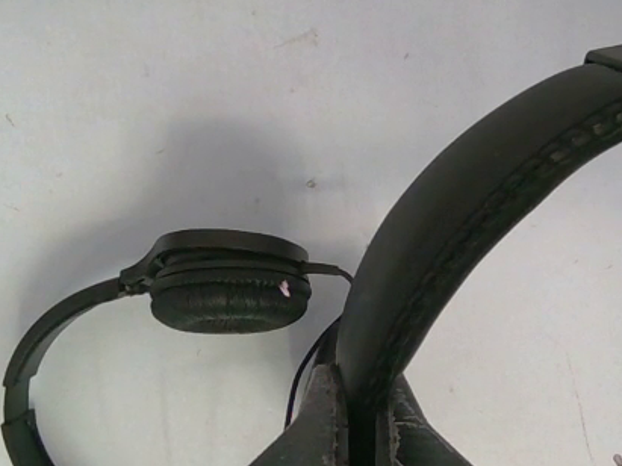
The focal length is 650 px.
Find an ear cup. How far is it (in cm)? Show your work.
Position in the image: (205, 301)
Opposite edges: (152, 301), (307, 301)
Apparent span = 307 - 152 = 155 px
Physical span ≈ 6.3 cm
Depth = focal length * physical span / apparent span = 650 * 6.3 / 155 = 26.4 cm
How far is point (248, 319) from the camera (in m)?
0.268
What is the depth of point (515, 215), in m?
0.103
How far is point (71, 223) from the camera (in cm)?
31.1
